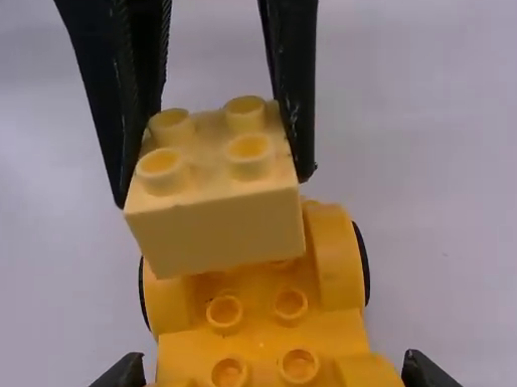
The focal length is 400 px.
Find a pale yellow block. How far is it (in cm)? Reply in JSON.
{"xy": [228, 231], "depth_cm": 7.8}
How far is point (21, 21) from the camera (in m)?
0.318
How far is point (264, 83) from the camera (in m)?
0.219
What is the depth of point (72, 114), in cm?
21.5
